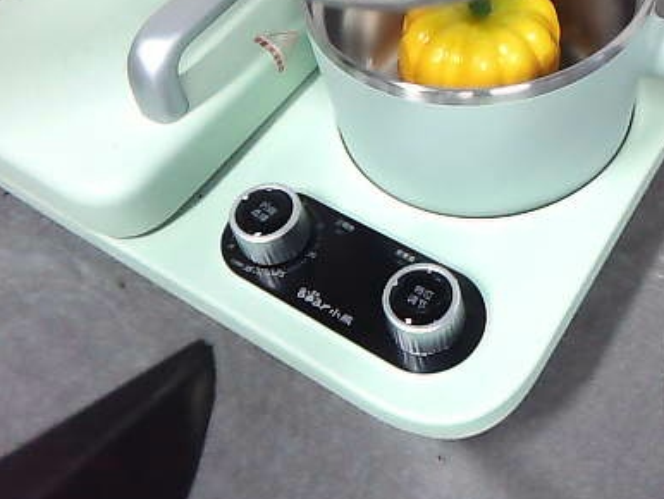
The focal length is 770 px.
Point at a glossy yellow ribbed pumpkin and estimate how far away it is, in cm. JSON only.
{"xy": [499, 38], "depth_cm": 35.7}
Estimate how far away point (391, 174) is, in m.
0.36
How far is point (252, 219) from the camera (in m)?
0.35
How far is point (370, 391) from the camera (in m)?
0.32
